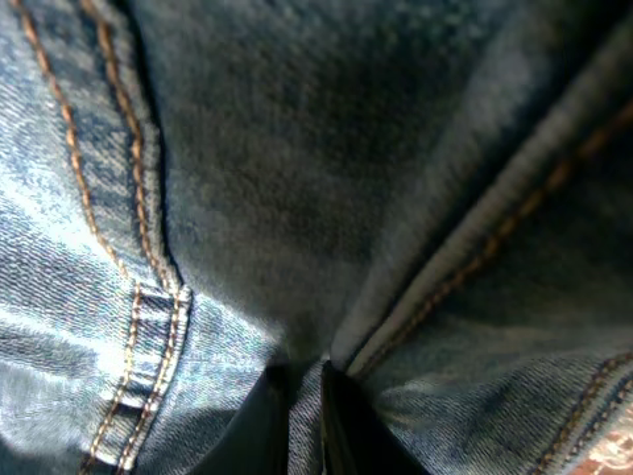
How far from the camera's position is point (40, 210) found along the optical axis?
100 millimetres

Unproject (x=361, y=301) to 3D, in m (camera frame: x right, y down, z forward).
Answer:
(0.011, 0.015, 0.101)

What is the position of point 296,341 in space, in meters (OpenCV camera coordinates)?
(-0.005, 0.026, 0.108)

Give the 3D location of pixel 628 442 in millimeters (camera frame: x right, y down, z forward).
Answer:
(79, 52, 109)

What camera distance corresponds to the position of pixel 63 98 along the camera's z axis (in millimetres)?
85

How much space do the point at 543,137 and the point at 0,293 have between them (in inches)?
5.25

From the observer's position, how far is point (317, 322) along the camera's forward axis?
0.105 meters

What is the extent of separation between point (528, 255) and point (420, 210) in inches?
0.94

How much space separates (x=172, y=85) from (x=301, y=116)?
2.6 cm

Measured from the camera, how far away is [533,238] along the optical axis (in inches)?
3.45

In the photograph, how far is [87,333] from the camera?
0.378 ft

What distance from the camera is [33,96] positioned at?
0.280 feet

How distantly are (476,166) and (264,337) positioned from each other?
6.4 cm

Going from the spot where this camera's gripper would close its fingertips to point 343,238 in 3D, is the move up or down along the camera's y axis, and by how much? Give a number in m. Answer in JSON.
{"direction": "up", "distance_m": 0.034}

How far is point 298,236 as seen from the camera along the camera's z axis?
0.309 feet

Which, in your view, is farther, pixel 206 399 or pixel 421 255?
pixel 206 399

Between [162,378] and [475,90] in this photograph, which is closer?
[475,90]

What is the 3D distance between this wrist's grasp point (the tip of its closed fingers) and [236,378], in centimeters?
2.7

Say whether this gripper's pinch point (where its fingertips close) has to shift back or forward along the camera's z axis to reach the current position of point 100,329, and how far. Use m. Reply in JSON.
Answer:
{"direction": "forward", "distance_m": 0.019}

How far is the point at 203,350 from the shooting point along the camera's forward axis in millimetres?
114

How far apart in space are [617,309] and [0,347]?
15.9 centimetres

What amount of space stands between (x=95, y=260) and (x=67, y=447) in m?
0.078

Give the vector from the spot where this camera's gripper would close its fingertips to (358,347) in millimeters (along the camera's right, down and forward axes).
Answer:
(13, -8, 8)

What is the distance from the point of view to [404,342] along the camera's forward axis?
0.326ft

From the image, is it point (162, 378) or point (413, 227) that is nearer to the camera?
point (413, 227)
